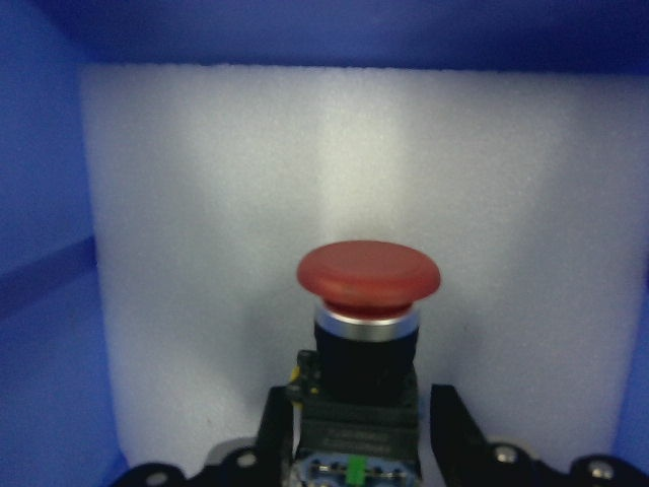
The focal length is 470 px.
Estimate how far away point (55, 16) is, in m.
0.12
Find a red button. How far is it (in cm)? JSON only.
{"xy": [363, 278], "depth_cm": 11.9}
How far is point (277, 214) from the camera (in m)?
0.15
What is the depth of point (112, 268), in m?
0.16
